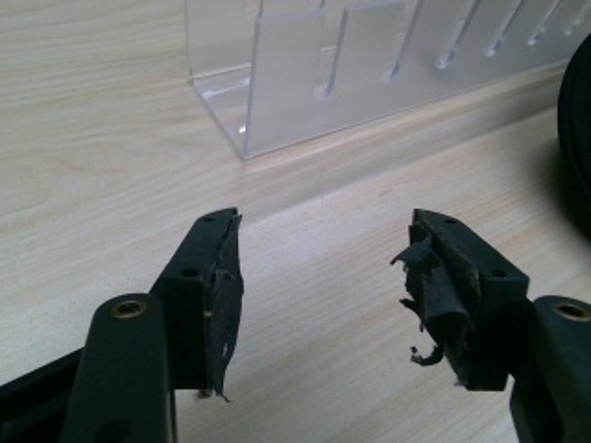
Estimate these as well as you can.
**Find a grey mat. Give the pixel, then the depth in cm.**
Not in the image.

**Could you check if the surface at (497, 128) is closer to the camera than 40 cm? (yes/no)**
Yes.

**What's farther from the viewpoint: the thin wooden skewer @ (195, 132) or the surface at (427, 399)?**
No thin wooden skewer visible.

